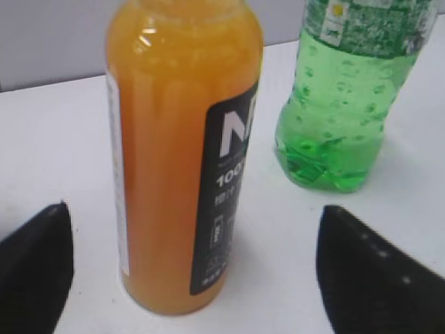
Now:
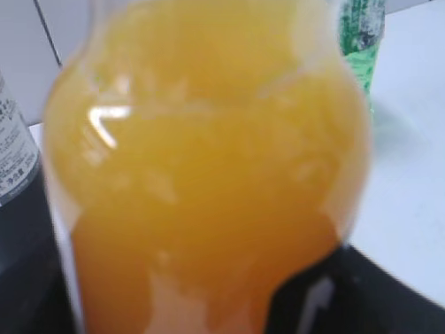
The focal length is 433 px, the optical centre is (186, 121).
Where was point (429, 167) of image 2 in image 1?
[429, 200]
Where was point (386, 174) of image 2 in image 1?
[385, 206]
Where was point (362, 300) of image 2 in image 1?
on the gripper
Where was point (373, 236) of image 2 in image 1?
hidden
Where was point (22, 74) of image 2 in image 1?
out of view
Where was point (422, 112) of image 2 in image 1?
[409, 137]
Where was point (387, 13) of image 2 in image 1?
hidden
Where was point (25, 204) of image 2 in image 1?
out of view
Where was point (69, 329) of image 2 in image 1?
on the gripper
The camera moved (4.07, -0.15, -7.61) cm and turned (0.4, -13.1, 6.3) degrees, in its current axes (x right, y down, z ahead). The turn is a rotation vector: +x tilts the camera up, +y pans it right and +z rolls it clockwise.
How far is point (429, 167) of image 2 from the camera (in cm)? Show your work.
Same point in image 1: (429, 200)
Lens distortion: small
Without the rotation = (429, 200) rotated by (-0.4, 13.1, -6.3) degrees = (591, 180)
Parallax in x = 591 - 429 = 162 px
Pixels from centre = 591 - 186 = 405 px
Depth = (focal length · move right - pixels from centre · move ahead) / parallax = (433 · 4.07 - 405 · (-7.61)) / 162 = (1762.31 - (-3082.05)) / 162 = 4844.36 / 162 = 29.9 cm
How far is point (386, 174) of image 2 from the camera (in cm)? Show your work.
Same point in image 1: (385, 206)
Lens distortion: small
Without the rotation = (385, 206) rotated by (-0.4, 13.1, -6.3) degrees = (532, 191)
Parallax in x = 532 - 386 = 146 px
Pixels from centre = 532 - 186 = 346 px
Depth = (focal length · move right - pixels from centre · move ahead) / parallax = (433 · 4.07 - 346 · (-7.61)) / 146 = (1762.31 - (-2633.06)) / 146 = 4395.37 / 146 = 30.1 cm
